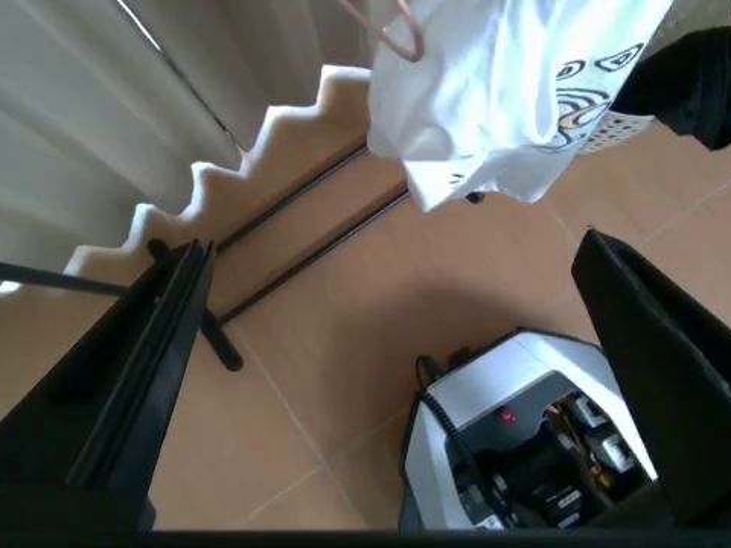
Q: How far is pixel x=185, y=177 located from pixel x=341, y=201 in centimetres?
A: It comes to 39 cm.
Q: How far is pixel x=128, y=66 located from pixel x=538, y=402 in centimetres?
A: It comes to 97 cm.
Q: How far is pixel x=276, y=63 located from pixel x=113, y=187 in centimetres?
A: It comes to 45 cm.
Q: camera to pixel x=113, y=187 distance pls
[centimetres]
A: Around 108 cm.
Q: Which one is closer to the lens, pixel x=676, y=195 or pixel x=538, y=402, in this image?
A: The closer one is pixel x=538, y=402.
